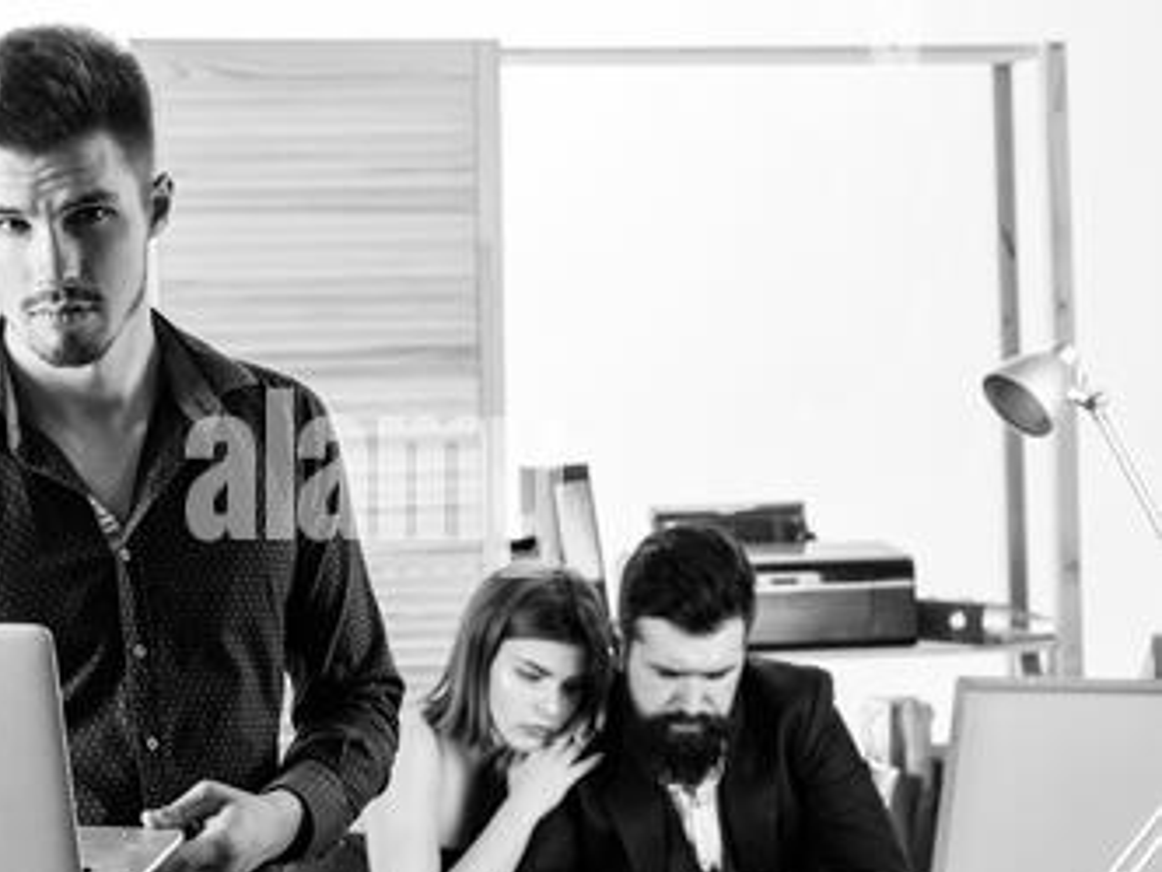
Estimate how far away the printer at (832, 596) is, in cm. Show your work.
Opposite edges: (754, 598), (917, 592)
Actual size ≈ 26.6 cm
Apparent size = √((917 - 754)² + (598 - 592)²) = 163 px
Focal length ≈ 2380 px
Distance from the camera = focal length · actual size / apparent size = 2380 · 26.6 / 163 = 388.4 cm
